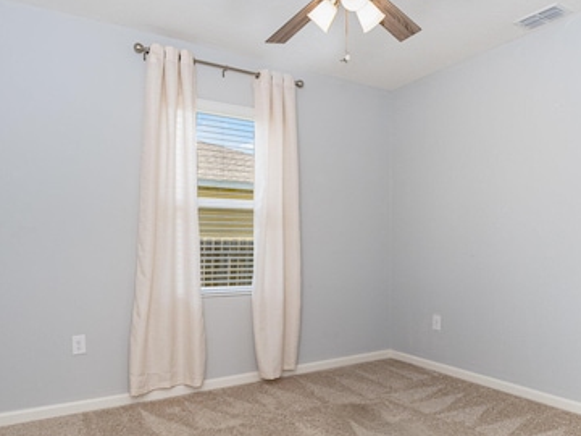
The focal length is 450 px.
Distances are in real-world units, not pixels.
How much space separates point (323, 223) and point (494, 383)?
5.79 ft

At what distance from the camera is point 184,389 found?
3.04 meters

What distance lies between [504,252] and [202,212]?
2.18m

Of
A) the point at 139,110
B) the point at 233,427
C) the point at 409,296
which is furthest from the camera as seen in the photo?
the point at 409,296

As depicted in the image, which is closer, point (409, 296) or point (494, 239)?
point (494, 239)

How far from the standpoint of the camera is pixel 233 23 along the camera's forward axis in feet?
9.68

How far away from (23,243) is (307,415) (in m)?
1.97

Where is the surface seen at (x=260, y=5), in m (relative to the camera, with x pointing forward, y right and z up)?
(2.74, -0.17, 1.25)

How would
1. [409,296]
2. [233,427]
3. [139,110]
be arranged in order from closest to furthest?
[233,427] < [139,110] < [409,296]

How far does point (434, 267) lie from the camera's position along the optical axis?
3.65 metres

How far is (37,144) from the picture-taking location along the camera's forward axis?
109 inches

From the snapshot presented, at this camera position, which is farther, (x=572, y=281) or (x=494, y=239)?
(x=494, y=239)

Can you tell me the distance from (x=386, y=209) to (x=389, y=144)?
60 cm

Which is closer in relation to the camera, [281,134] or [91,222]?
[91,222]

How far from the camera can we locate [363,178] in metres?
4.00

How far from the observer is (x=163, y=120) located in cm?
303

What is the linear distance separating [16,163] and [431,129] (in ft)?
9.84

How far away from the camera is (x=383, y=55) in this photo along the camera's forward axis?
3.40m

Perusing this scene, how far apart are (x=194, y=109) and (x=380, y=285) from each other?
2.19m

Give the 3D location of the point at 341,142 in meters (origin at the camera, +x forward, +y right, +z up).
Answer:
(3.88, 0.44, 0.64)

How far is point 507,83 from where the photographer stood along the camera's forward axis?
316 centimetres

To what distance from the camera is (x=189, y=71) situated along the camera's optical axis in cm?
312

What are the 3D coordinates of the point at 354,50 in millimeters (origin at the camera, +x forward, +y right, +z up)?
(3338, 474, 1216)
